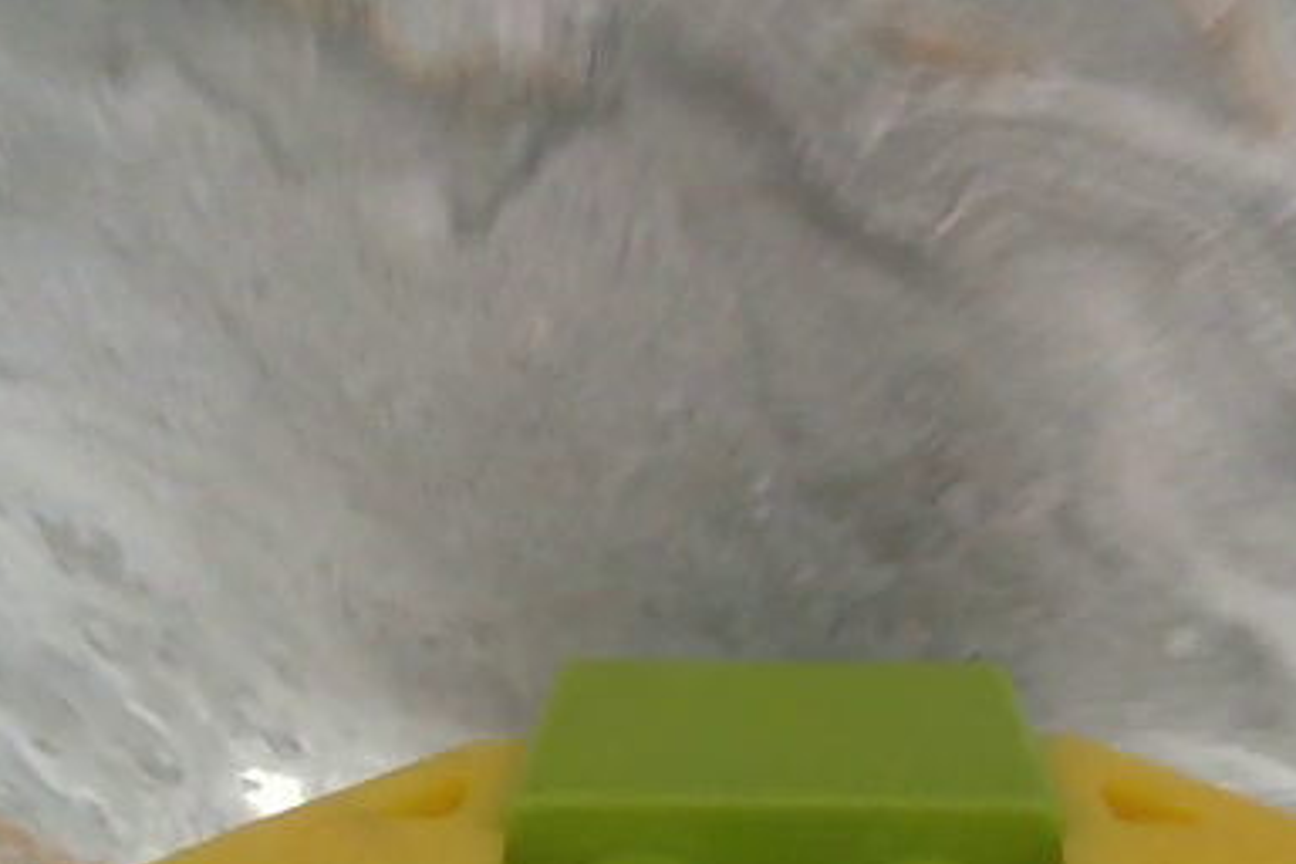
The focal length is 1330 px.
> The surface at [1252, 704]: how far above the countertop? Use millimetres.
approx. 0 millimetres
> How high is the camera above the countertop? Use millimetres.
approx. 113 millimetres
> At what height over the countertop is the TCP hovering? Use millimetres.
approx. 25 millimetres
